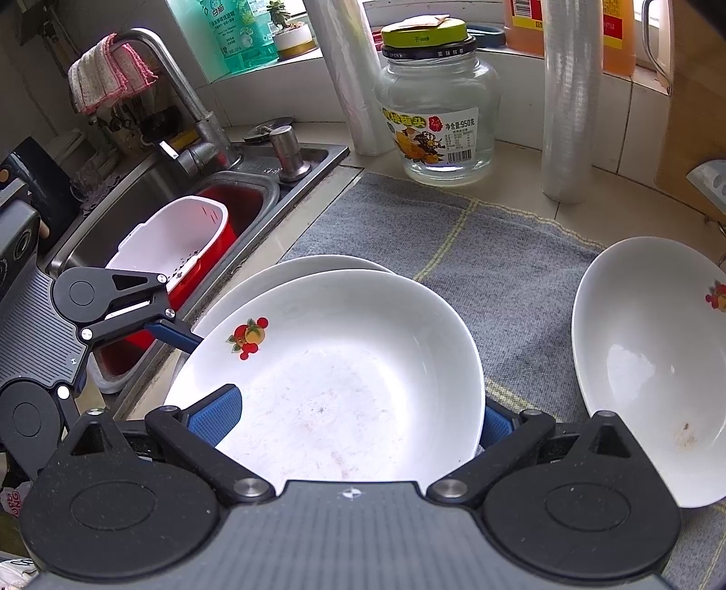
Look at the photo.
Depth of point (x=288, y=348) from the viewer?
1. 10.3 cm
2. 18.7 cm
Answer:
2
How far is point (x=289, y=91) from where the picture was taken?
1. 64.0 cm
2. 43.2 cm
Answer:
2
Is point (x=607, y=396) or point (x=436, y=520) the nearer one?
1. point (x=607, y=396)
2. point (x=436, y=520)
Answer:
2
